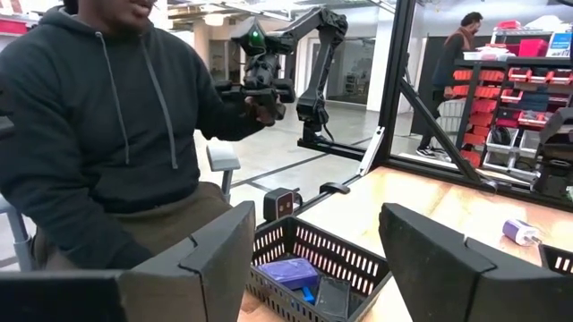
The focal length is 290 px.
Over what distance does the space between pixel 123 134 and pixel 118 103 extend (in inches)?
1.87

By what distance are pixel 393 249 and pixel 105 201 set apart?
479mm

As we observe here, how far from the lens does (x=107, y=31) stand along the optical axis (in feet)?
1.423

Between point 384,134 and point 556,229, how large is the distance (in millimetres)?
383

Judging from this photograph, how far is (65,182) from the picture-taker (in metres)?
0.393

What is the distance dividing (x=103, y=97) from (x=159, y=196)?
0.579ft

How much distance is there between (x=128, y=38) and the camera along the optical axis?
45.4 cm

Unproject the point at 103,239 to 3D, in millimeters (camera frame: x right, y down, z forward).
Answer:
(-261, 109, 409)

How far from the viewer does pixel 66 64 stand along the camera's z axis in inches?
16.11

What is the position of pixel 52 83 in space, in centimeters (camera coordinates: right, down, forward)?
(-31.7, -10.7, 38.8)

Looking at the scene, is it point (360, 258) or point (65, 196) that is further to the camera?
point (65, 196)

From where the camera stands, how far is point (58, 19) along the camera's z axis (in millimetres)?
404

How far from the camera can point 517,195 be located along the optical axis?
61.9 centimetres

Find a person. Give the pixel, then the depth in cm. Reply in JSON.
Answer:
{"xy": [98, 134], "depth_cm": 42.5}

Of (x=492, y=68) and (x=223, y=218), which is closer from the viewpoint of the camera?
(x=223, y=218)

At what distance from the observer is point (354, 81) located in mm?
4508

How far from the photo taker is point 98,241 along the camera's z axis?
0.405 meters

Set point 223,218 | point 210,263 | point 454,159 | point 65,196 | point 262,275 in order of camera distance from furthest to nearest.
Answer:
1. point 454,159
2. point 65,196
3. point 262,275
4. point 223,218
5. point 210,263
